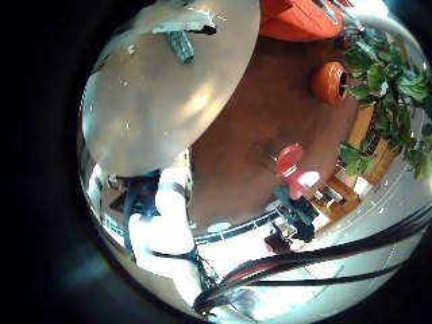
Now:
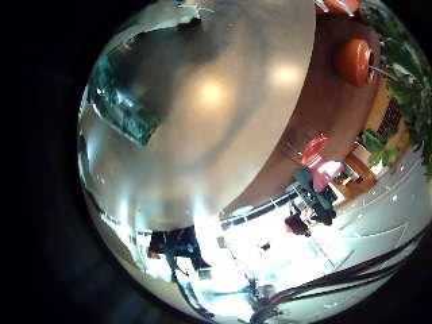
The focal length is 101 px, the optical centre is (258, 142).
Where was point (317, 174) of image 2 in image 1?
[295, 185]
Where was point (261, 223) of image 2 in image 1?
[239, 242]
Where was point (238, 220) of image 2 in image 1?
[214, 238]
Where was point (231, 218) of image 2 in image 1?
[207, 234]
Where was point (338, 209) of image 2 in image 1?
[322, 231]
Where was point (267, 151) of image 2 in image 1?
[228, 95]
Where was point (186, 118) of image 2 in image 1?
[200, 66]
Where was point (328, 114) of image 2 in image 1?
[306, 132]
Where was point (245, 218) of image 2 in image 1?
[221, 236]
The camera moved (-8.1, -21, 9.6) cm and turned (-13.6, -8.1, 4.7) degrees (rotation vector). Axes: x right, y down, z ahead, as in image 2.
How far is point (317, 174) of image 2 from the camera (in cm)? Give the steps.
Match in image 1: (295, 185)
Lens distortion: too large to triangulate
Estimated depth ≈ 107.6 cm
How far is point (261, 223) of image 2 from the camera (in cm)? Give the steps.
Match in image 1: (239, 242)
Lens distortion: too large to triangulate
Estimated depth ≈ 292.7 cm
